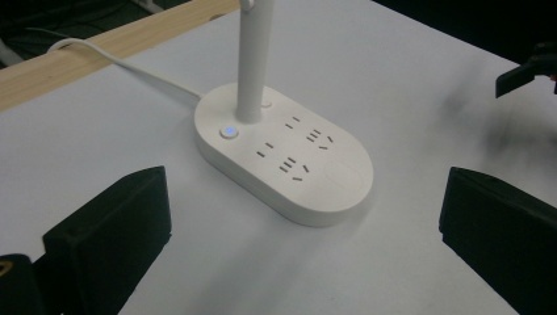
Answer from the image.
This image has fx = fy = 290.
**Question:** Looking at this photo, is the lit blue button at 227,133 farther from the camera than the stem at 254,59?
**Answer:** yes

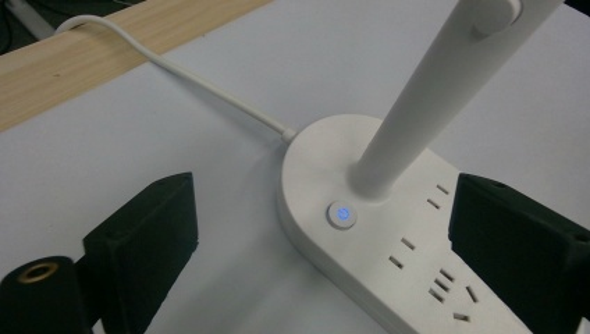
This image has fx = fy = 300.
**Question:** Looking at this photo, is the blue-lit button at 341,215 farther from the camera than the surface at 493,46?
**Answer:** yes

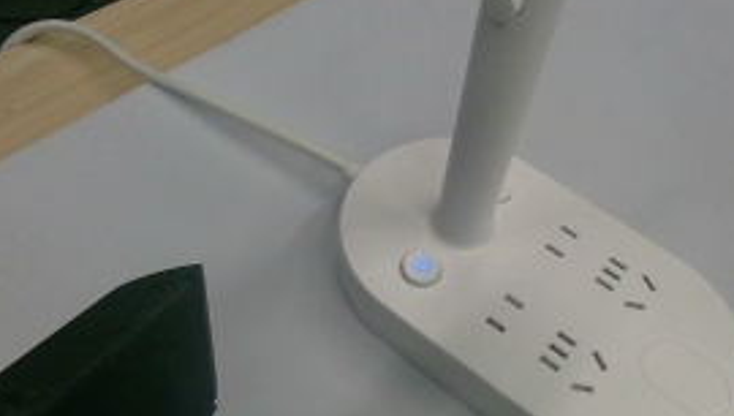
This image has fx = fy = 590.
**Question:** Looking at this photo, is the surface at 727,145 farther from the camera than the surface at 365,319?
**Answer:** yes

